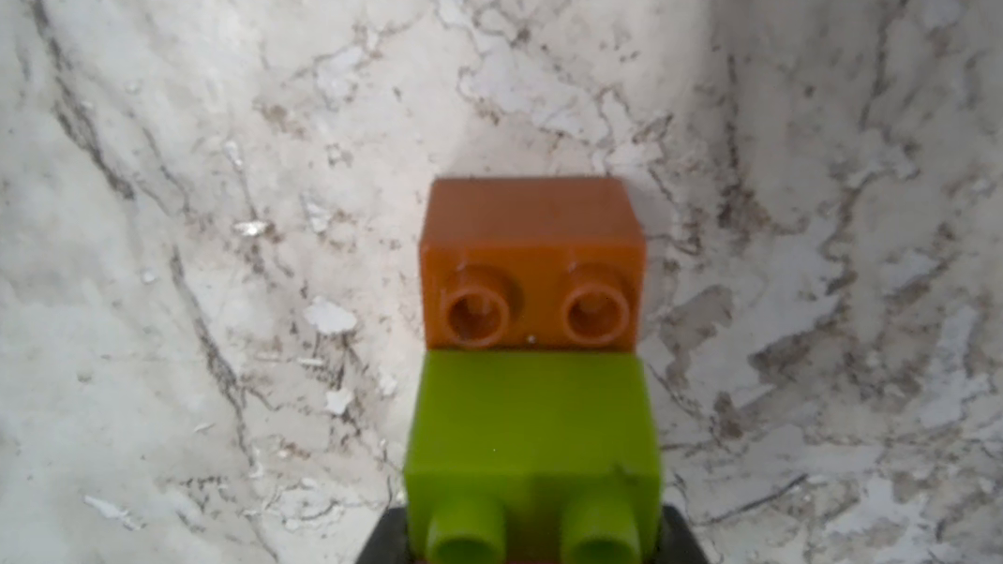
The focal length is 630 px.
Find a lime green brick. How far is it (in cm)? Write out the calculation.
Location: (531, 468)
Endpoints: (405, 463), (661, 468)
Span in pixels = √((661 - 405)² + (468 - 463)²) = 256 px
Actual span ≈ 2.9 cm
Distance from the camera = focal length · actual span / span in pixels = 630 · 2.9 / 256 = 7.1 cm
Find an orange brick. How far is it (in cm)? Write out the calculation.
Location: (531, 246)
Endpoints: (420, 261), (644, 264)
Span in pixels = √((644 - 420)² + (264 - 261)²) = 224 px
Actual span ≈ 3.0 cm
Distance from the camera = focal length · actual span / span in pixels = 630 · 3.0 / 224 = 8.4 cm
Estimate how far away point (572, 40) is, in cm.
9.5
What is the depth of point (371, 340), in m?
0.117
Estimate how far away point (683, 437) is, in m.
0.132
